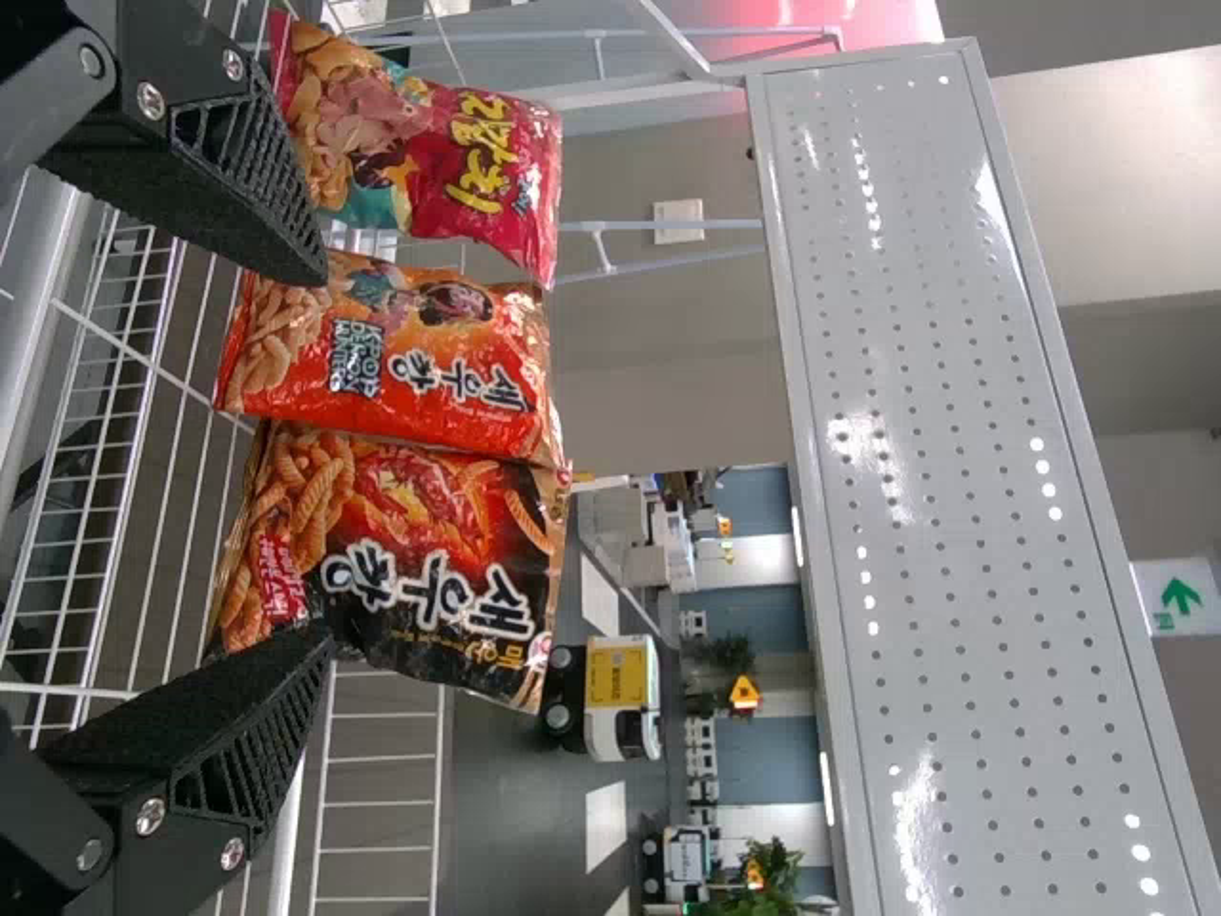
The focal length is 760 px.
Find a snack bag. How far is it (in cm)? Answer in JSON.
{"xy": [409, 153], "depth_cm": 54.9}
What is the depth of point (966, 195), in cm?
57.0
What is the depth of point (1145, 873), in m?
0.40
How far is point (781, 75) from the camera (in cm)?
63.5
